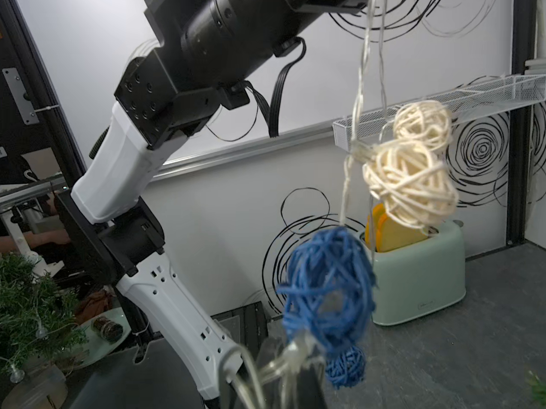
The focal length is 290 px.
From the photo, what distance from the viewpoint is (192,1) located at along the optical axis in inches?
8.07

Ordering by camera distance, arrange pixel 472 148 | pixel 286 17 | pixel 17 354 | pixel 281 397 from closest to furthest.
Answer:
pixel 281 397 < pixel 286 17 < pixel 17 354 < pixel 472 148

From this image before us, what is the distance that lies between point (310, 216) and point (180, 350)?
408mm

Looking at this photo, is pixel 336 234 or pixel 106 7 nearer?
pixel 336 234

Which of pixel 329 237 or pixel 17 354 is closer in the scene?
pixel 329 237

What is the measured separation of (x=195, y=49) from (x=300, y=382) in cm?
20.7

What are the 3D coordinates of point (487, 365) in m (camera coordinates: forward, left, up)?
(0.497, -0.369, -0.257)

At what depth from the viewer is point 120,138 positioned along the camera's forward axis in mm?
289

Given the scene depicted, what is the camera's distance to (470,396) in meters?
0.463

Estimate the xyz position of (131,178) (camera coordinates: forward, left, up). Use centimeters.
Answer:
(32.6, 15.8, 2.8)

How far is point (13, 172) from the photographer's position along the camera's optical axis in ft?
2.243

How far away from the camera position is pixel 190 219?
0.681 metres

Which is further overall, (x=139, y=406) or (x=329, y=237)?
(x=139, y=406)

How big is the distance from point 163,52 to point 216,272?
58.8cm

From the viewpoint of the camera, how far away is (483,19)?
0.613 metres

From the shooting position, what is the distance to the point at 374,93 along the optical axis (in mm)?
635

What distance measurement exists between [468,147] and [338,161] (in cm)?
34.1

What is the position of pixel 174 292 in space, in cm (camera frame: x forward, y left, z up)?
(41.3, 13.7, -11.3)

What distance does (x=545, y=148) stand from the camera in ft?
2.231

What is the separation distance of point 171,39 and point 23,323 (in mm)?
578

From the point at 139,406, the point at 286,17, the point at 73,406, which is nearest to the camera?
the point at 286,17

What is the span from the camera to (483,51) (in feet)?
2.084

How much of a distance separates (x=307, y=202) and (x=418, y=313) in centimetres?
32.1
